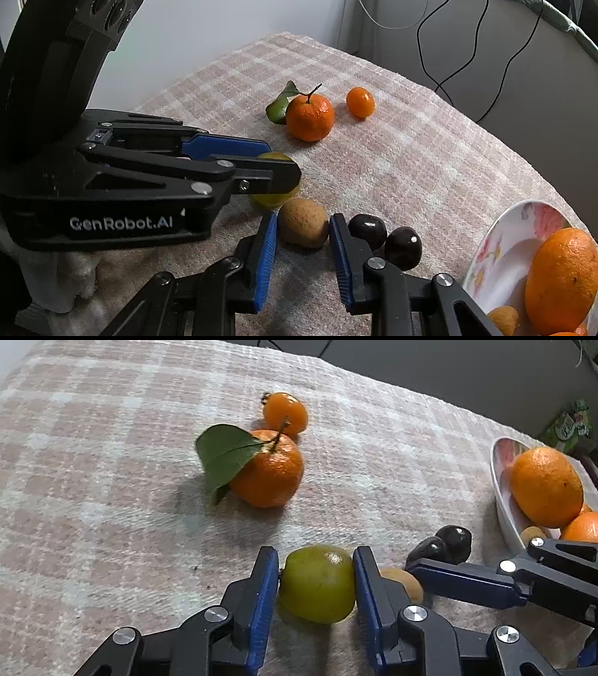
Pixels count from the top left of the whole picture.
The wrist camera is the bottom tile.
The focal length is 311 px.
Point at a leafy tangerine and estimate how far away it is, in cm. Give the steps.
Location: (268, 468)
Edges: (255, 506), (285, 435)
Size in pixels = sqrt((285 - 255)^2 + (506 - 435)^2) = 77 px
Actual size ≈ 3.7 cm
Depth = focal length * actual size / size in pixels = 311 * 3.7 / 77 = 14.9 cm
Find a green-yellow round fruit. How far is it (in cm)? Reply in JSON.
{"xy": [317, 583], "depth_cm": 11.2}
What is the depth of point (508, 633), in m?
0.065
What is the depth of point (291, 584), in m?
0.115
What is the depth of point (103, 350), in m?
0.178
